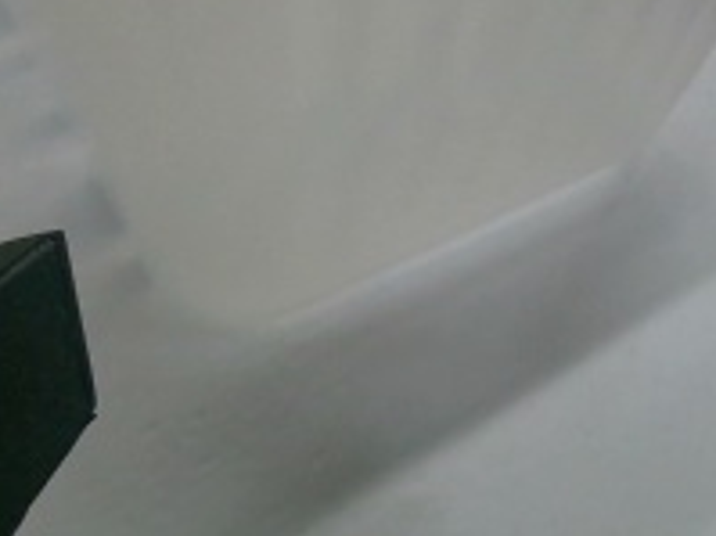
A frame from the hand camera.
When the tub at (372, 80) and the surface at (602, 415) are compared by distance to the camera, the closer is the tub at (372, 80).
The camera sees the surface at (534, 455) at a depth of 15 centimeters.
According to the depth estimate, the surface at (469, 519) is 14 centimeters from the camera.
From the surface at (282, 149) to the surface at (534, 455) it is 8 centimeters.
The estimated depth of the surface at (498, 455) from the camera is 15 centimeters.
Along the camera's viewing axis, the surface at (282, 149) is 12 centimeters out.
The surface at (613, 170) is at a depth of 19 centimeters.
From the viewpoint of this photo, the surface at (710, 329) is 17 centimeters away.
